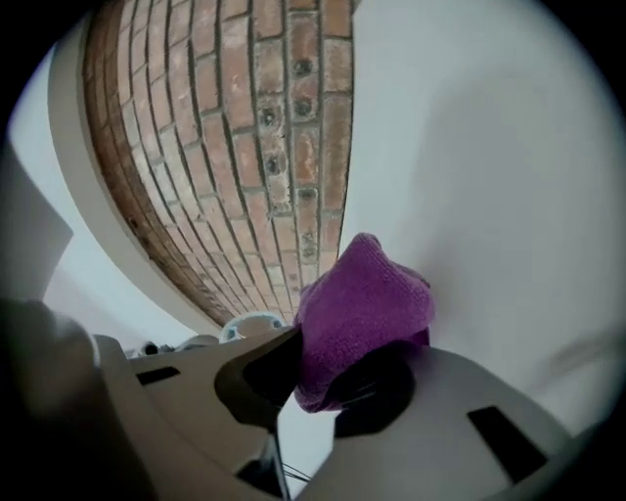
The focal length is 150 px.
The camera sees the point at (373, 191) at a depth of 209 millimeters.
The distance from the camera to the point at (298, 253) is 443 millimeters.
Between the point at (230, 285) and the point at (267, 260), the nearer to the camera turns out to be the point at (267, 260).
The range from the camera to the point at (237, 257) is 437 millimeters.
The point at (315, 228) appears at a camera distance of 382 millimeters.
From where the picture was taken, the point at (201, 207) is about 309 millimeters away.
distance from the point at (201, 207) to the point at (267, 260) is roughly 241 millimeters
